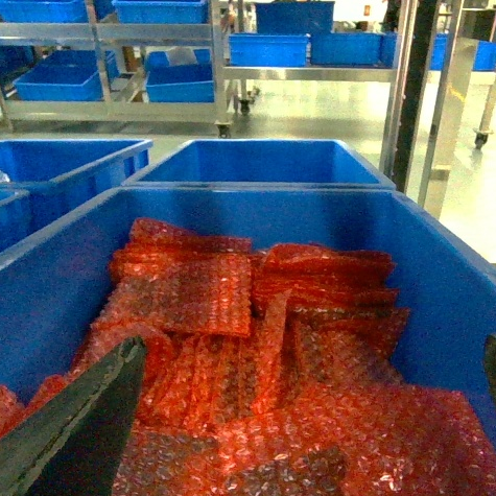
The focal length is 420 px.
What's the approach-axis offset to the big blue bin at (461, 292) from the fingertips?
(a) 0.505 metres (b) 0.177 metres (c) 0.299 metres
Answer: b
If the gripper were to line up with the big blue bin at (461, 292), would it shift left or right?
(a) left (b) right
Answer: b
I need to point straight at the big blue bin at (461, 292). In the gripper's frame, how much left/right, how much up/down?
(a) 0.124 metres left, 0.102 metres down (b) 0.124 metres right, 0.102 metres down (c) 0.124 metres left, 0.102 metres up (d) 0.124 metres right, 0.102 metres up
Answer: b
